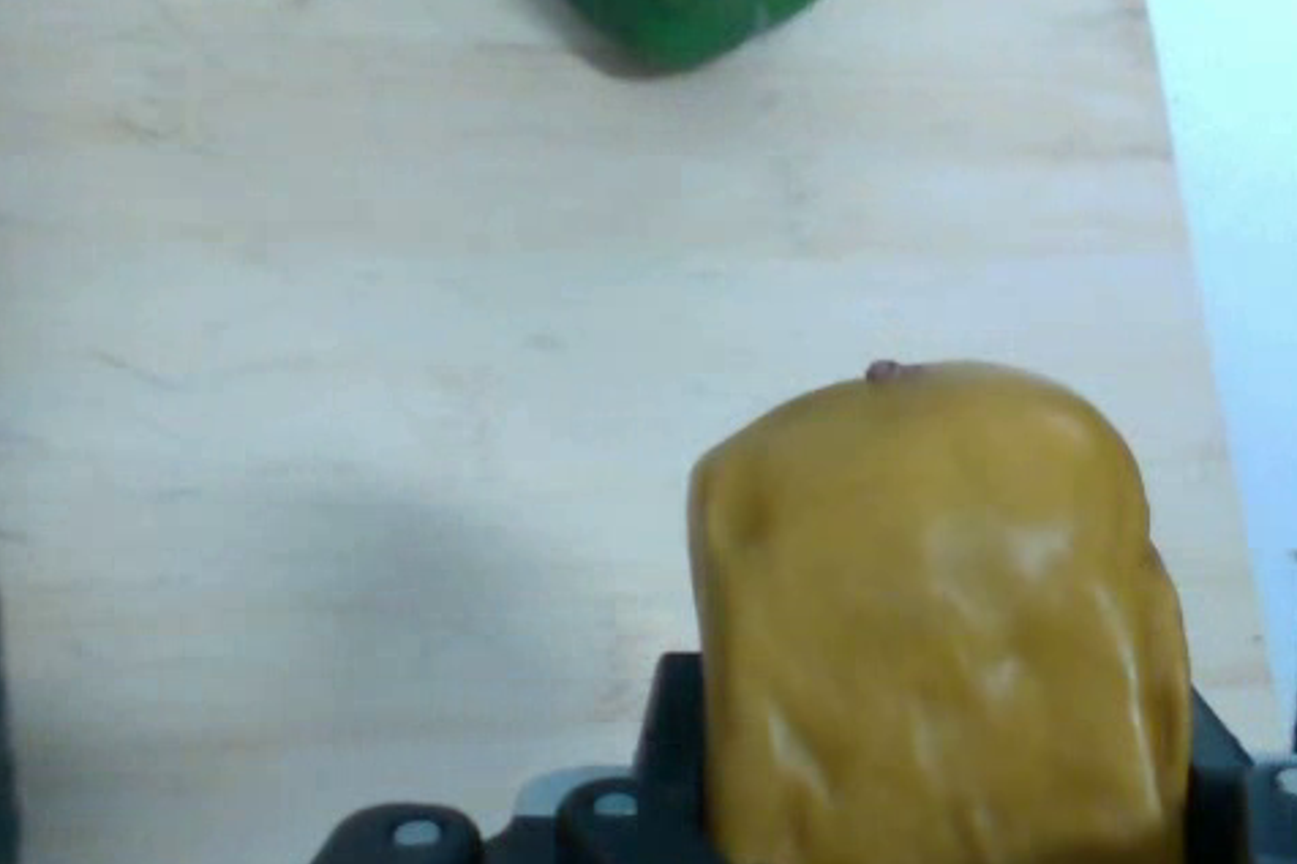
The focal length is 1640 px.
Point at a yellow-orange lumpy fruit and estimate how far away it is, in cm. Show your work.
Location: (944, 669)
Edge pixels: (703, 686), (1190, 664)
Apparent size = √((1190 − 703)² + (686 − 664)²) = 487 px
Real size ≈ 4.7 cm
Depth = focal length × real size / apparent size = 1640 × 4.7 / 487 = 15.8 cm
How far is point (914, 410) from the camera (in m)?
0.164
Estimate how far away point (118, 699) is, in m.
0.293
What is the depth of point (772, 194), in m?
0.353
